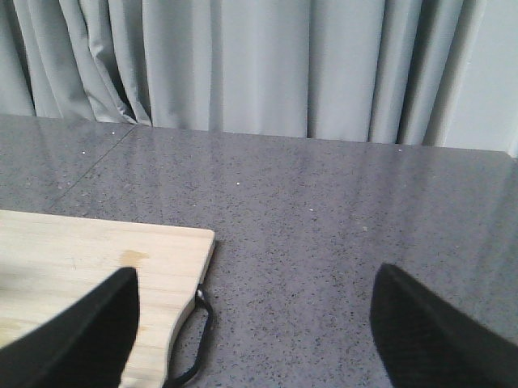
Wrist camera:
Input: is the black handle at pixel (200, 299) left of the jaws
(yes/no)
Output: yes
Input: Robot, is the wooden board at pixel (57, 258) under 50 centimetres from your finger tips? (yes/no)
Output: yes
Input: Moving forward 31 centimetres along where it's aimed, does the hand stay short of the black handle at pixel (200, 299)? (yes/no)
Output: no
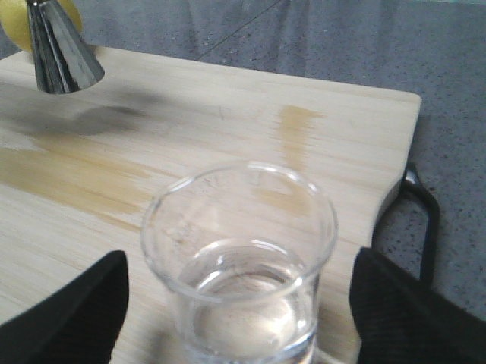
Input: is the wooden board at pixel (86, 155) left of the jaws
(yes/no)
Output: yes
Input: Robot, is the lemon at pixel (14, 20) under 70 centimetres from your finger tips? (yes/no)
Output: yes
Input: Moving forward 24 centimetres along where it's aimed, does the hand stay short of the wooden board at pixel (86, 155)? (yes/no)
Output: no
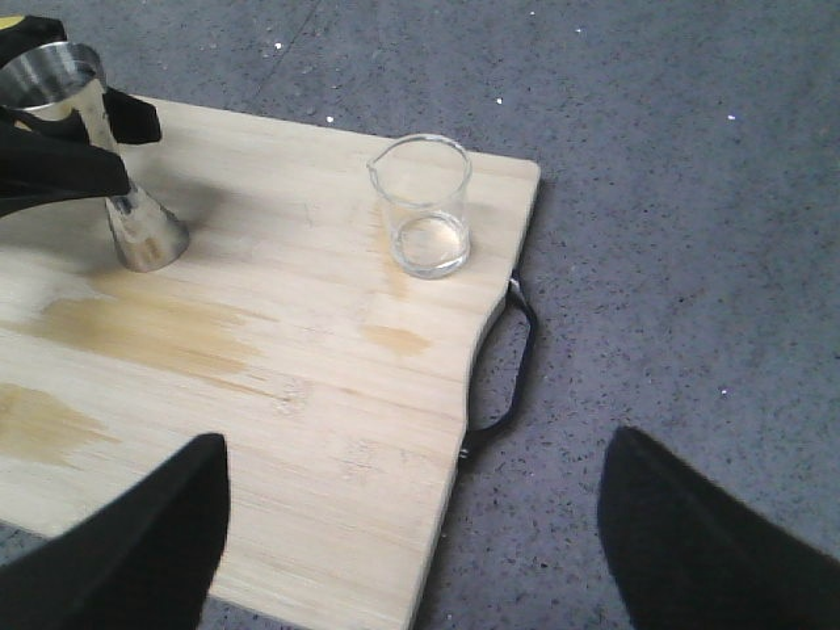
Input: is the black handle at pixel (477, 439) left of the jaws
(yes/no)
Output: no
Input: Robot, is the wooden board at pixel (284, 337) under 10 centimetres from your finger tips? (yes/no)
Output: no
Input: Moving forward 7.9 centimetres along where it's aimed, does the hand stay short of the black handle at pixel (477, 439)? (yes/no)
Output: yes
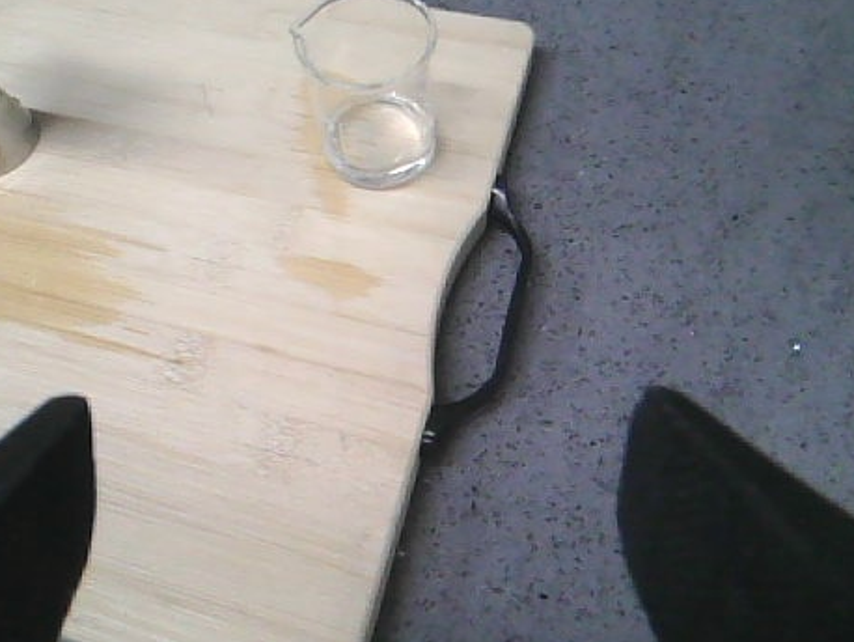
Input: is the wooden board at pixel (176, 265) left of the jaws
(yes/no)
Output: yes
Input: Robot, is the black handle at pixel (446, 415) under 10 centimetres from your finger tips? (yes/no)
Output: no
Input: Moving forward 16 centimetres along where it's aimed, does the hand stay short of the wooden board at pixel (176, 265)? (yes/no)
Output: yes
